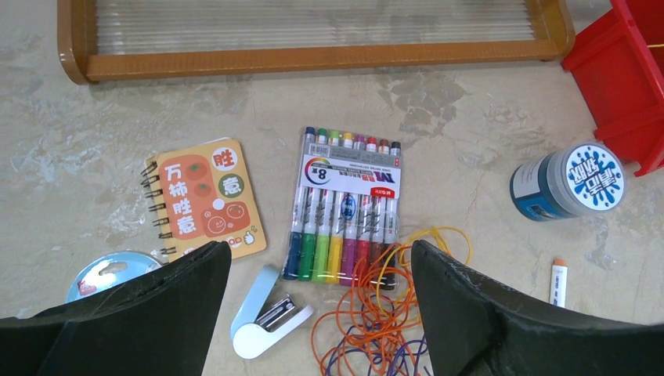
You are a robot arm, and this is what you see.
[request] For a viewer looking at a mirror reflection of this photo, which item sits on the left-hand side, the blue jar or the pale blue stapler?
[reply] the blue jar
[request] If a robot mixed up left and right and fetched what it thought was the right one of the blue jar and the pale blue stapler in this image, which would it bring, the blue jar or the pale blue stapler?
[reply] the pale blue stapler
